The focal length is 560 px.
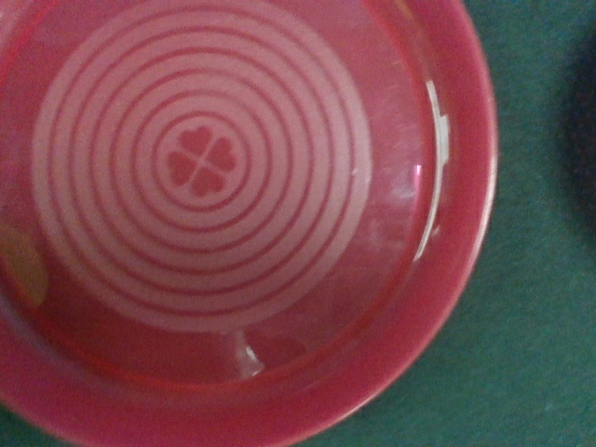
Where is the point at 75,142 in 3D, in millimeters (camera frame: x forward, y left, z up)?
(191, 75, 28)

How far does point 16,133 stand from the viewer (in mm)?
191

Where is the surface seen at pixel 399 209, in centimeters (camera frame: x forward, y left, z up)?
(18.9, -3.4, 0.5)

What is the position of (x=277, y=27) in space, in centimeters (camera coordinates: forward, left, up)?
(19.0, 0.7, 6.6)

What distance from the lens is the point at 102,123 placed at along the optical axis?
19.0cm

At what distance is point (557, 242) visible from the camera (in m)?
0.19

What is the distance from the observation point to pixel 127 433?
0.18 metres

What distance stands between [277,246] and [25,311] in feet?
0.28

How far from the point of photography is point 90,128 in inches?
7.51

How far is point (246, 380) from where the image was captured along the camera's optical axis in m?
0.19

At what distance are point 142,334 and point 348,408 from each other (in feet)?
0.24

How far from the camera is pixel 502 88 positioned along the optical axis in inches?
7.51

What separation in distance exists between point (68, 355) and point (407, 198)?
0.12 metres

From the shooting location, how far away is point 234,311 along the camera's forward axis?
0.626 ft

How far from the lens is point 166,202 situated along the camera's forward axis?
0.625 feet

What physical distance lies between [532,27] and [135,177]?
14.2 cm

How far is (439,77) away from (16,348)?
162 mm

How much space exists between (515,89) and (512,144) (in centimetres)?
1.8
